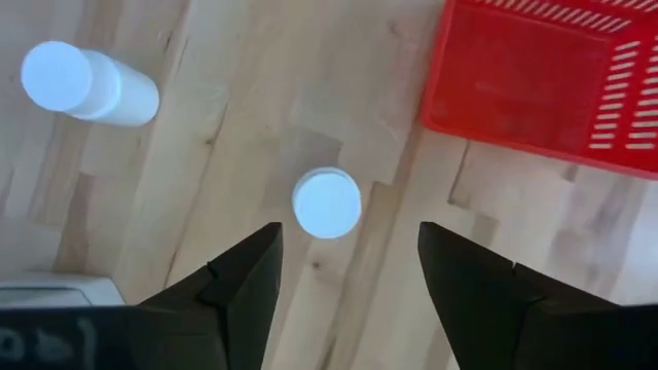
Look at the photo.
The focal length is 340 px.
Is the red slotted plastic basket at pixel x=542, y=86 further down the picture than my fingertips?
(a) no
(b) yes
a
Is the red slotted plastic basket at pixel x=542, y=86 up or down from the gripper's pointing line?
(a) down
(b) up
b
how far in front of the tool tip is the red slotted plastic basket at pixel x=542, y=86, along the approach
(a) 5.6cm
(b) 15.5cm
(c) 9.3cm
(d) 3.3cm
b
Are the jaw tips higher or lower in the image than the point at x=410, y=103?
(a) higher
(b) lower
b
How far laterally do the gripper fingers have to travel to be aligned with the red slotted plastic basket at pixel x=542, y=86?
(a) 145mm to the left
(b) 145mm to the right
b
